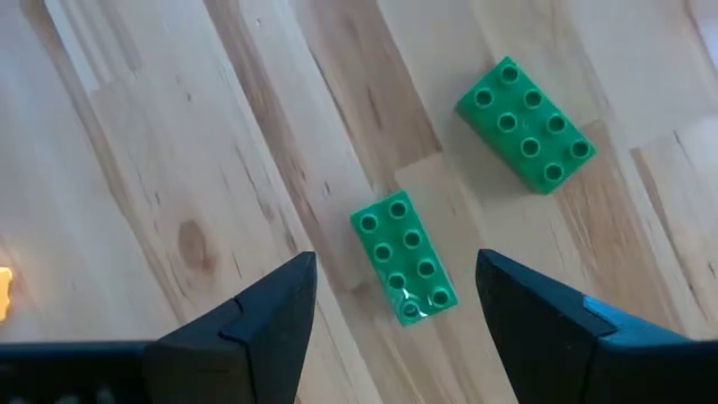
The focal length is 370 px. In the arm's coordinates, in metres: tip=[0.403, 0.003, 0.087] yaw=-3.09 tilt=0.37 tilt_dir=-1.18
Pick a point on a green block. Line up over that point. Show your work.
Green block: pixel (507, 108)
Where the gripper would land: (406, 239)
Offset right in the picture: about 0.047 m
Offset up in the picture: about 0.064 m
Picture right, in the arm's axes = (cos(yaw), sin(yaw)) = (cos(-3.09), sin(-3.09)) = (-0.999, -0.052)
Picture up, in the arm's axes = (-sin(yaw), cos(yaw)) = (0.052, -0.999)
Move = offset right * picture right + offset up * picture up = 0.047 * (-0.999, -0.052) + 0.064 * (0.052, -0.999) = (-0.044, -0.066) m
Goal = tip + move = (0.403, 0.003) + (-0.044, -0.066) = (0.359, -0.063) m
Length of the move = sqrt((-0.044)^2 + (-0.066)^2) = 0.079 m
Lined up already (within 0.02 m)? 0.079 >= 0.02, so no
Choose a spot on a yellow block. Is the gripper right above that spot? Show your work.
Yellow block: pixel (6, 293)
Where the gripper would land: (406, 239)
Offset right in the picture: about -0.243 m
Offset up in the picture: about -0.040 m
Picture right, in the arm's axes = (cos(yaw), sin(yaw)) = (cos(-3.09), sin(-3.09)) = (-0.999, -0.052)
Picture up, in the arm's axes = (-sin(yaw), cos(yaw)) = (0.052, -0.999)
Move = offset right * picture right + offset up * picture up = -0.243 * (-0.999, -0.052) + (-0.040) * (0.052, -0.999) = (0.241, 0.053) m
Goal = tip + move = (0.403, 0.003) + (0.241, 0.053) = (0.644, 0.056) m
Length of the move = sqrt(0.241^2 + 0.053^2) = 0.247 m
Lined up (within 0.02 m)? 0.247 >= 0.02, so no
